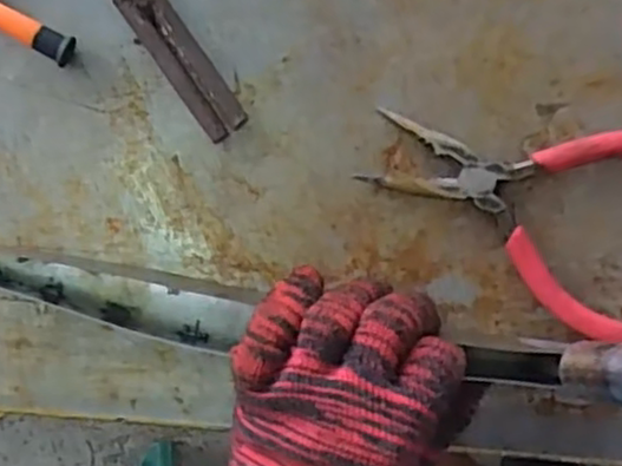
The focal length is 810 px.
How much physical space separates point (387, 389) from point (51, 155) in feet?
0.64

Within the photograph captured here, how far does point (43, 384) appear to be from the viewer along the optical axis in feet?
1.28

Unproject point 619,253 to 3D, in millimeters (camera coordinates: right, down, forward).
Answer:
(140, 10, 399)

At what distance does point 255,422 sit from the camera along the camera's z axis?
1.155ft

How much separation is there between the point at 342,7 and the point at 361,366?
16.9 cm

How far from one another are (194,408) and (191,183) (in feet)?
0.36

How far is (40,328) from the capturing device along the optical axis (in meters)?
0.39

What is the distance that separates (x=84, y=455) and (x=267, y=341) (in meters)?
0.92

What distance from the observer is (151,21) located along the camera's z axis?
0.38 m

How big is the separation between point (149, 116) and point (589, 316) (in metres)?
0.22

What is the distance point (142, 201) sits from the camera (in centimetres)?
39.1

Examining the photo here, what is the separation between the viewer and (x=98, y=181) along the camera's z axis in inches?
15.32

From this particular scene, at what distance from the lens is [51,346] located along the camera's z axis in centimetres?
38.9

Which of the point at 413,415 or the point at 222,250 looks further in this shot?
the point at 222,250

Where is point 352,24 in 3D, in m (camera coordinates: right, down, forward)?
(0.018, -0.096, 0.392)

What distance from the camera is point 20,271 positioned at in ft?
1.27

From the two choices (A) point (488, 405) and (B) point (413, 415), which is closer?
(B) point (413, 415)

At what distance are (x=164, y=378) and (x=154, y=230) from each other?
73 millimetres

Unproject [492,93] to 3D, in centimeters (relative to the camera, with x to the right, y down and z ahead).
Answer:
(8.2, -6.3, 39.6)

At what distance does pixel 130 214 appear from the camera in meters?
0.39

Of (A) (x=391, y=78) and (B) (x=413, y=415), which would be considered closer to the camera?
(B) (x=413, y=415)
